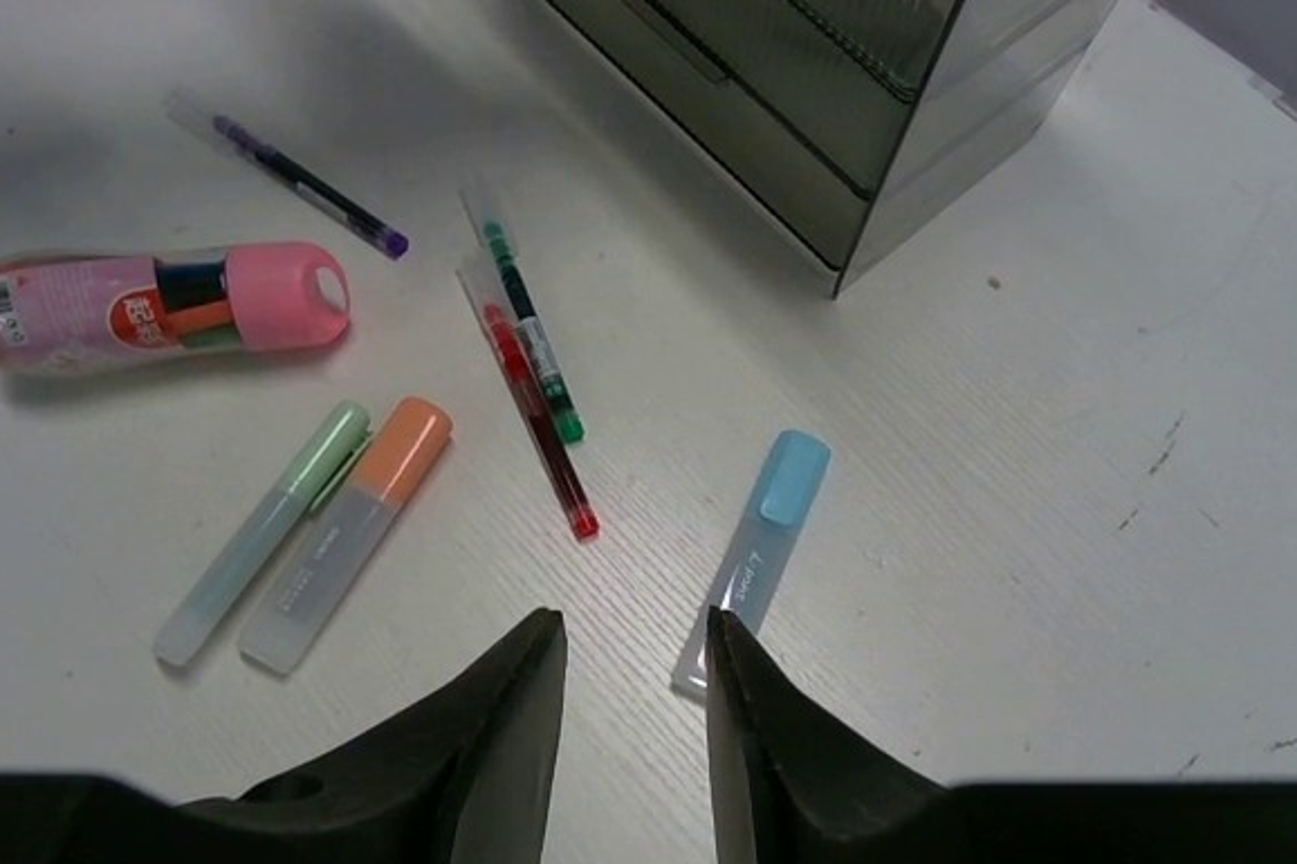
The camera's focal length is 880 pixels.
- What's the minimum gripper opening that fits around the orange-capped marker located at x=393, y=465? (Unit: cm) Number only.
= 2.2
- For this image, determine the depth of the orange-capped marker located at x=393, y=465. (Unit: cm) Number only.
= 34.3
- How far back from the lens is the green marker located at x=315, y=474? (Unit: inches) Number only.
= 13.4
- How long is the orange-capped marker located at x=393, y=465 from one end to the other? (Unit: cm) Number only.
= 11.8
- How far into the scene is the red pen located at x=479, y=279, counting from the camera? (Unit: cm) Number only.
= 38.8
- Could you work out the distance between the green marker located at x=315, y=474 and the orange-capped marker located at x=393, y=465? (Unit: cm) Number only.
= 3.0
